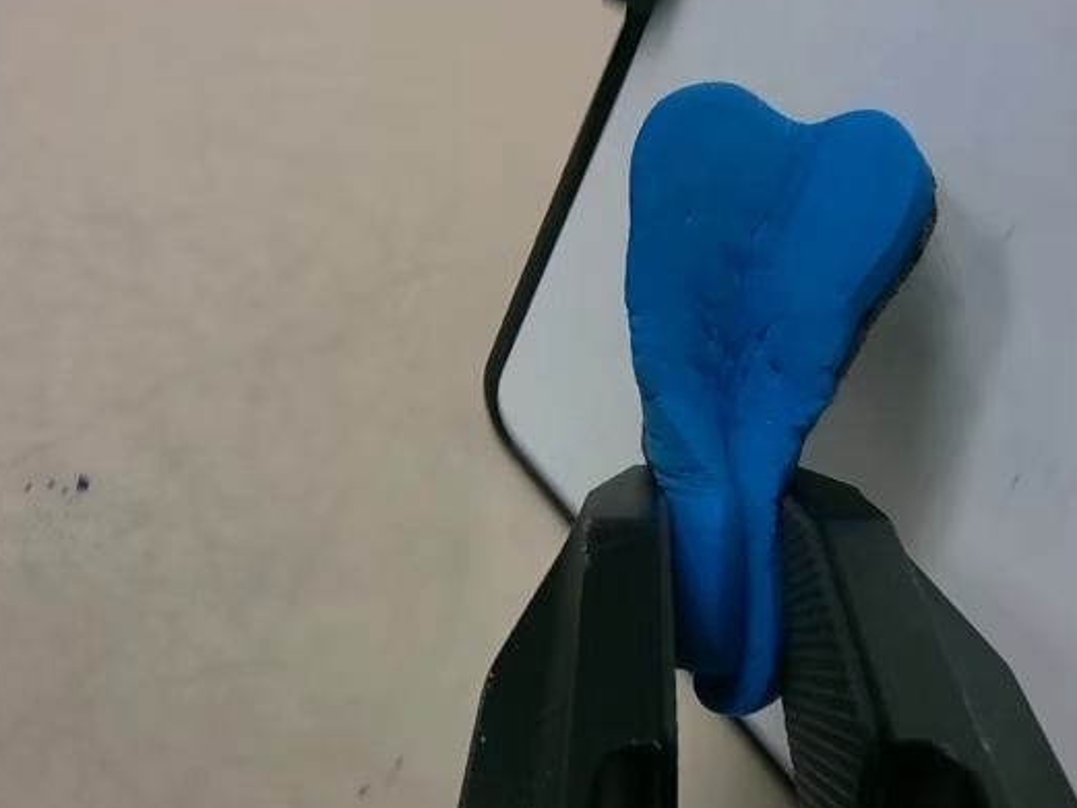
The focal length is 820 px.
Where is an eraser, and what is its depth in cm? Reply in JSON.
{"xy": [770, 323], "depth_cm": 9.5}
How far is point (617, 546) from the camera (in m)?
0.075
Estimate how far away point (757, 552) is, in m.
0.086
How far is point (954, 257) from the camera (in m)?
0.104
